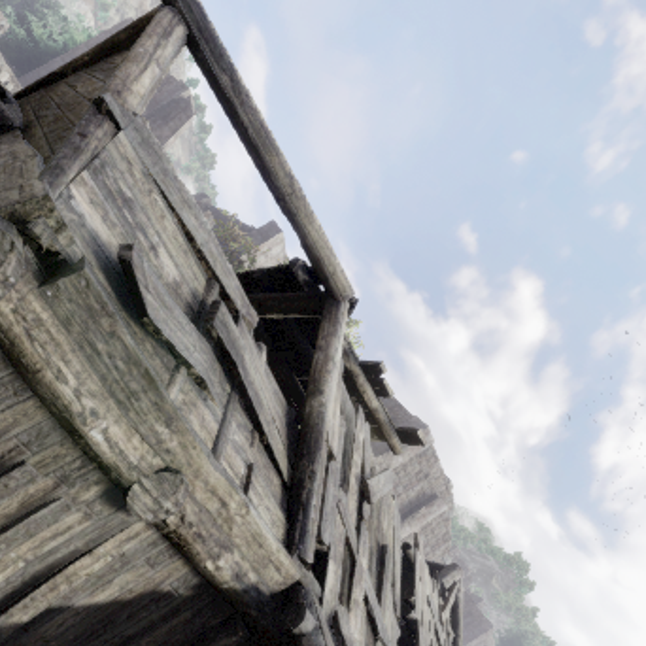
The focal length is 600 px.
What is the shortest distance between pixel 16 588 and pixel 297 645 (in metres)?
2.96

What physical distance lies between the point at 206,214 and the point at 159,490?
104ft

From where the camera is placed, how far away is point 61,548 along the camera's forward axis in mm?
5131

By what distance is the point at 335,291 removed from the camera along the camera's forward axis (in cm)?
1048

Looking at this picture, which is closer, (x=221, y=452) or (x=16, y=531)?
(x=16, y=531)

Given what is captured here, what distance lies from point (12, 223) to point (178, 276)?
1.95 metres

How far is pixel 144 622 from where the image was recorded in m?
5.90

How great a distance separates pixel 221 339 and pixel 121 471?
1724 millimetres

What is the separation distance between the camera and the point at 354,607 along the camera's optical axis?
775cm

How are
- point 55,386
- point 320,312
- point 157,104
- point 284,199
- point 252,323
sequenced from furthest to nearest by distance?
point 157,104, point 320,312, point 284,199, point 252,323, point 55,386

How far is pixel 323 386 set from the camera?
350 inches

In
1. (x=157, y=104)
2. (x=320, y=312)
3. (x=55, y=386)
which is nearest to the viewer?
(x=55, y=386)

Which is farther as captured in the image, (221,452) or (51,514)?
(221,452)

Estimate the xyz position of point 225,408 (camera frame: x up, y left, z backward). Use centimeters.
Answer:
(-93, 105, -630)

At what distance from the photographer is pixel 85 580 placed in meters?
5.38

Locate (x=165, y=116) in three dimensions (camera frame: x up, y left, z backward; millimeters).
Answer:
(13156, 10425, -41052)

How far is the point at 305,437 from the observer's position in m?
8.10

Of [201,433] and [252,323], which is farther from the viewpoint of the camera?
[252,323]

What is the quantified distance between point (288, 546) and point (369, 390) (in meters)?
6.15

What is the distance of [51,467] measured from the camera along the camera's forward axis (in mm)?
4852

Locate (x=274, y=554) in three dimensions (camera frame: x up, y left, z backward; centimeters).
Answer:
(-257, 54, -638)

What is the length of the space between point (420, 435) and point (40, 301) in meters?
9.97

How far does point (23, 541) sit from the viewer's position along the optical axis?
4.89 m
